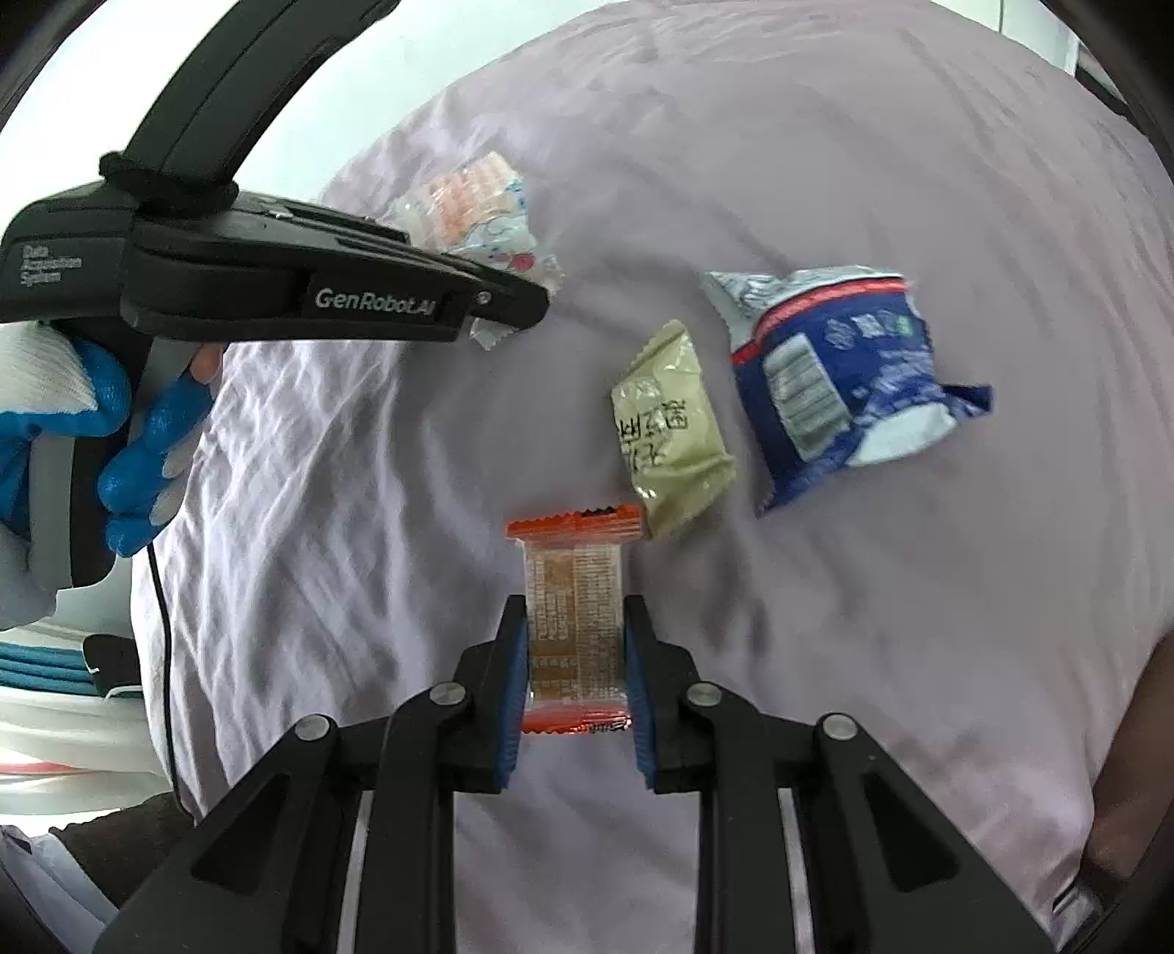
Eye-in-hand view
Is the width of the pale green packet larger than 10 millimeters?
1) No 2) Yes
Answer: 2
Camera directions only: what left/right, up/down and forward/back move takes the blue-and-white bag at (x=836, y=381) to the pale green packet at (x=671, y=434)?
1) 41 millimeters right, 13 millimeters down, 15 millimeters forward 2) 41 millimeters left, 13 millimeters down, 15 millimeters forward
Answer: 2
